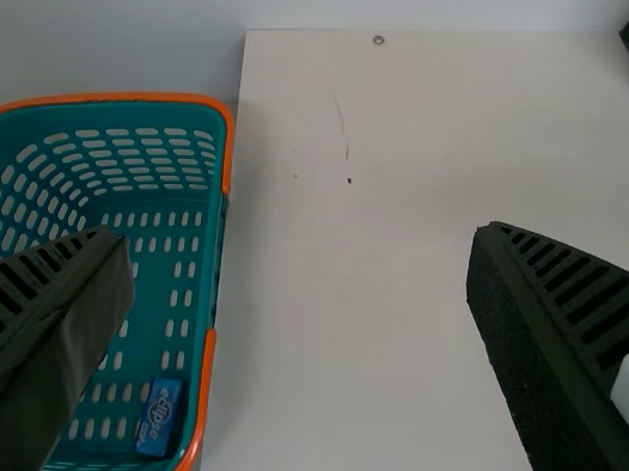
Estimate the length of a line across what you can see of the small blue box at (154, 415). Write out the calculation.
Physical size ≈ 3.7 cm
Edges: (142, 412), (174, 420)
Size in the image = √((174 − 142)² + (420 − 412)²) = 33 px
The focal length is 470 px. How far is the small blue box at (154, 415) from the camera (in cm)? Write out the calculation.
Distance = focal length × physical size ÷ size in the image = 470 × 3.7 ÷ 33 = 52.7 cm
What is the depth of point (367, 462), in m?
0.380
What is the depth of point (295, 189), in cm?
49.8
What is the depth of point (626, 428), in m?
0.063
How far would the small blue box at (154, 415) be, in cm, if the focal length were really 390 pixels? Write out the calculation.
Distance = focal length × physical size ÷ size in the image = 390 × 3.7 ÷ 33 = 43.7 cm
